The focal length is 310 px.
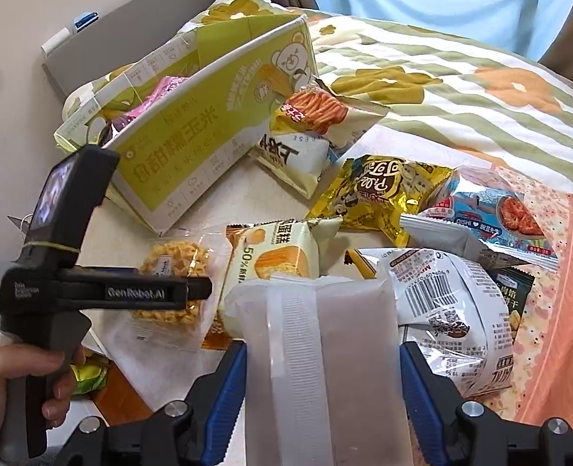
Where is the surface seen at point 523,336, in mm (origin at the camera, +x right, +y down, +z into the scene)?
(175, 73, 169)

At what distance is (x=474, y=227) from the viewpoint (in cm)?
16.7

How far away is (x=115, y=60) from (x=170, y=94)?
3.788 feet

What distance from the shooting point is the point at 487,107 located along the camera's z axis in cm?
57.2

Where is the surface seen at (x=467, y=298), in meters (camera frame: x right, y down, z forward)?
(0.091, 0.032, 0.135)

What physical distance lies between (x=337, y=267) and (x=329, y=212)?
44mm

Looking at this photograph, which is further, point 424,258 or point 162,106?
point 162,106

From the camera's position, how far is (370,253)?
169mm

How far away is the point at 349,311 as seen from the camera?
99 mm

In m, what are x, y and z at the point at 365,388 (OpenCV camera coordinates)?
(0.024, 0.048, 0.085)

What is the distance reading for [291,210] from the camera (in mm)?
286

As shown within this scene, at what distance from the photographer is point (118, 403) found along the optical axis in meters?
0.877

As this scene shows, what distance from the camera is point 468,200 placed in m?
0.171

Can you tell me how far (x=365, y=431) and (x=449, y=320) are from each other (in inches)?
3.08

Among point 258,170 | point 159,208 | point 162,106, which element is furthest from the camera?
point 258,170

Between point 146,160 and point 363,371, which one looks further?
point 146,160

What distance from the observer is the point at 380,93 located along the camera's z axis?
2.145 feet

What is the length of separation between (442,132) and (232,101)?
438mm

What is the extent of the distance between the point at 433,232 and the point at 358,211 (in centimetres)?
6.6

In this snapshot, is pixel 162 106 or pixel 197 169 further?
pixel 197 169

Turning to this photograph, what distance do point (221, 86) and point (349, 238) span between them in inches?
7.22

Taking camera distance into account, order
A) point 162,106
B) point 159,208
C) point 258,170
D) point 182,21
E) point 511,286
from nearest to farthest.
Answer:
1. point 511,286
2. point 162,106
3. point 159,208
4. point 258,170
5. point 182,21

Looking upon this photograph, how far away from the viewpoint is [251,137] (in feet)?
1.072
